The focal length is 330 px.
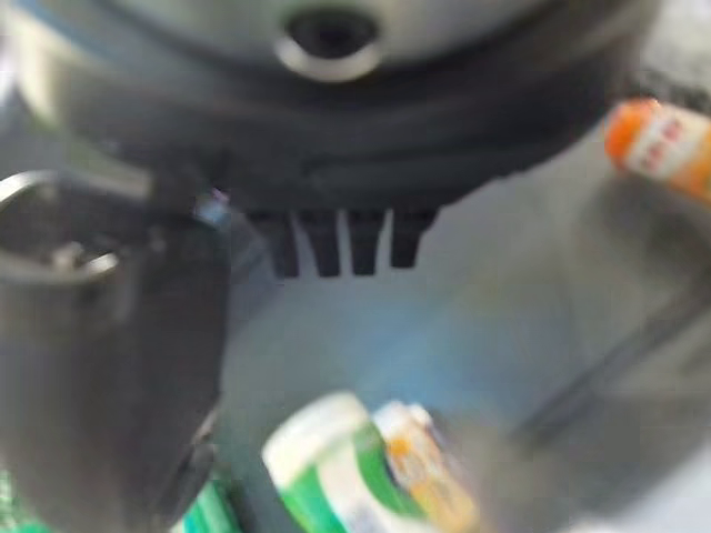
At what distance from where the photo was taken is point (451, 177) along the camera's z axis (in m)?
0.062

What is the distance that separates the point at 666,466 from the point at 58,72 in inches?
10.57

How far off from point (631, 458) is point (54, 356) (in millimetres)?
275

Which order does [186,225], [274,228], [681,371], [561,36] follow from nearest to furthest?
1. [561,36]
2. [186,225]
3. [274,228]
4. [681,371]

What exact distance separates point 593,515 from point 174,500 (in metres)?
0.225

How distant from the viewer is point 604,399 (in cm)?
21.6

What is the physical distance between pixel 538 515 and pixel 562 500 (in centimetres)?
1.8

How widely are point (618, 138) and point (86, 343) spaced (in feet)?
0.980

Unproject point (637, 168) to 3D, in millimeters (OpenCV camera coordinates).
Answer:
(189, -73, 223)

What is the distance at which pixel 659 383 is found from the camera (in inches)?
8.12

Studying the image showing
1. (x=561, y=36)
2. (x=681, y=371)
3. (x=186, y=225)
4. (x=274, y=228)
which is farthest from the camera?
(x=681, y=371)

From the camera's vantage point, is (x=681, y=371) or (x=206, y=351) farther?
(x=681, y=371)

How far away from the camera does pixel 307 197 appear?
2.70 inches

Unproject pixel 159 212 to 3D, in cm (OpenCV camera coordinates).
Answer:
(-3.7, -1.2, 6.3)

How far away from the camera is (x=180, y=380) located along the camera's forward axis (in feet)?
0.240

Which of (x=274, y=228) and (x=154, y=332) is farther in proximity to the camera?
(x=274, y=228)

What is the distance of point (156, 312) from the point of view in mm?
63

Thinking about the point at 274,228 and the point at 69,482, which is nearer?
the point at 69,482

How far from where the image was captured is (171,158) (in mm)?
58

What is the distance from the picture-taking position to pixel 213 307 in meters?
0.077

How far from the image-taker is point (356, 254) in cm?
11.2

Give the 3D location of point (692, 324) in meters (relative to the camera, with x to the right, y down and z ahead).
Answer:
(0.211, 0.029, 0.208)

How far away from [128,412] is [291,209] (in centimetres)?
5.1
